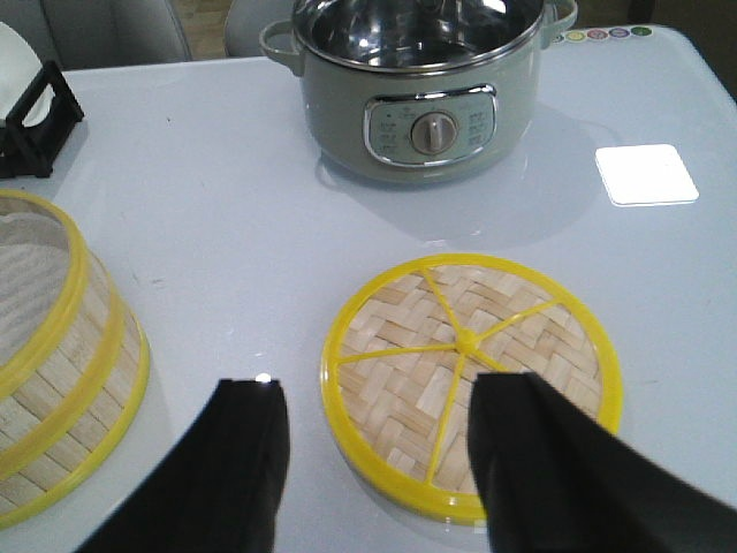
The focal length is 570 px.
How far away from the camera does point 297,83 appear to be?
0.738 metres

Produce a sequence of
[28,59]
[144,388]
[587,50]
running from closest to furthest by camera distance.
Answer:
[144,388]
[28,59]
[587,50]

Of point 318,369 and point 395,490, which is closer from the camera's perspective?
point 395,490

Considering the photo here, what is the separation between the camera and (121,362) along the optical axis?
0.423 m

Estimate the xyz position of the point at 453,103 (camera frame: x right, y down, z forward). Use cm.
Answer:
(7.6, -13.8, 48.9)

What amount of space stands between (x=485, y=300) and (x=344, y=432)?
150 millimetres

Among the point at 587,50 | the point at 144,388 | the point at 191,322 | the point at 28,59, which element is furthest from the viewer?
the point at 587,50

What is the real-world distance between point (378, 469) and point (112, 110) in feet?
1.920

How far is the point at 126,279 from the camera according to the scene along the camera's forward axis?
21.16 inches

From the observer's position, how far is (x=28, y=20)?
900 millimetres

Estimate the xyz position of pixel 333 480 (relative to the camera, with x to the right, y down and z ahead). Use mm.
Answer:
(-22, 152, 399)

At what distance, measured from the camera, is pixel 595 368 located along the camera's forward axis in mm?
415

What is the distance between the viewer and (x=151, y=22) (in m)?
0.811

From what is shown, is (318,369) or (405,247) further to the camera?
(405,247)

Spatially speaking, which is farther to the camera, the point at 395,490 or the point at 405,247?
the point at 405,247

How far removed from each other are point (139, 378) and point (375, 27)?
0.423 m

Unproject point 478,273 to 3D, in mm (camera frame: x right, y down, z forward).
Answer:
(96, 9, 479)

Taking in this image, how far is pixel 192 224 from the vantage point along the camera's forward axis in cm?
58.1

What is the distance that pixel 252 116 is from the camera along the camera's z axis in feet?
2.287

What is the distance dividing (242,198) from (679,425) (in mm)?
443

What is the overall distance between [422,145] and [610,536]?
1.523ft

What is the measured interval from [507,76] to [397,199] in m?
0.157

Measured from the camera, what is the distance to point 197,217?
587 mm
